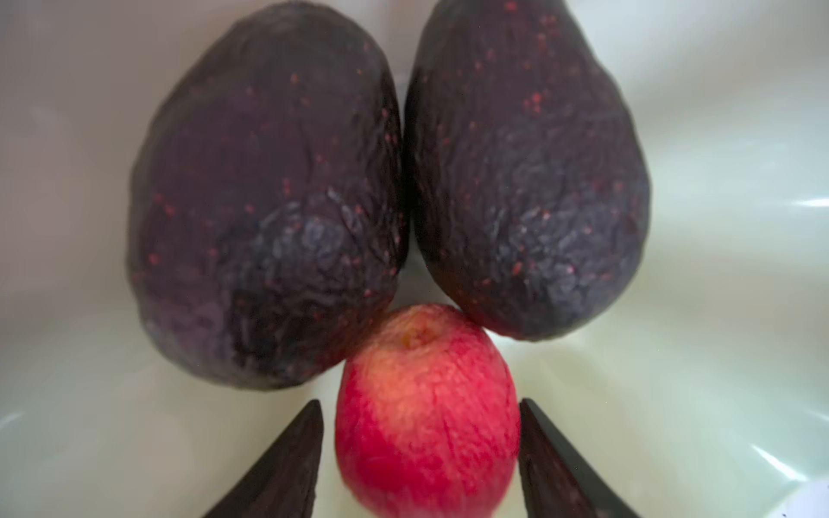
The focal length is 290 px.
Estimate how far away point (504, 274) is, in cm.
6.1
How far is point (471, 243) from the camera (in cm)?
6.2
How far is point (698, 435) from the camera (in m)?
0.089
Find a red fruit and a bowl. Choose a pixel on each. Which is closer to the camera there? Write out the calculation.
Red fruit: pixel (427, 437), depth ~ 6.8 cm
Bowl: pixel (683, 391), depth ~ 9.2 cm
Compare the depths: 6.8 < 9.2
Closer to the camera: red fruit
